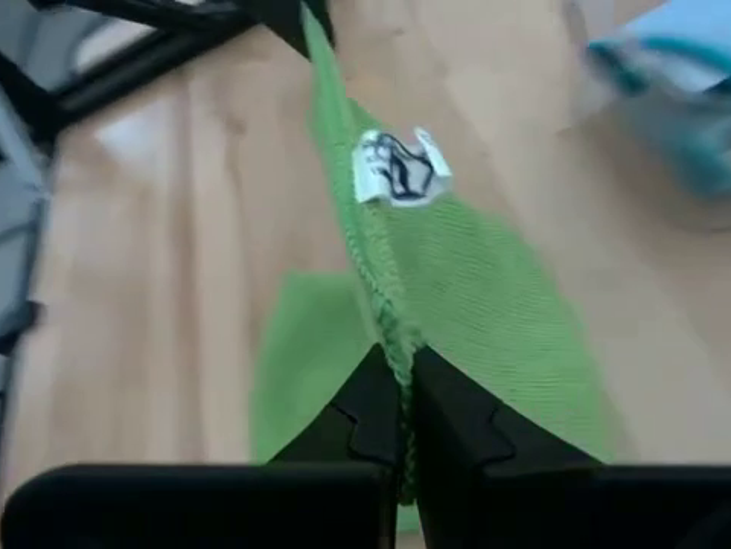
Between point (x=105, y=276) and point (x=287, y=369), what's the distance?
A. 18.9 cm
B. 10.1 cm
A. 18.9 cm
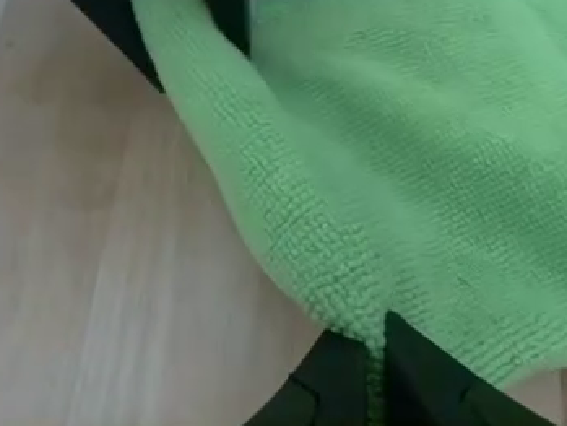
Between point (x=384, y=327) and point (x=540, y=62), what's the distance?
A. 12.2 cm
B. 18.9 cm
A. 12.2 cm
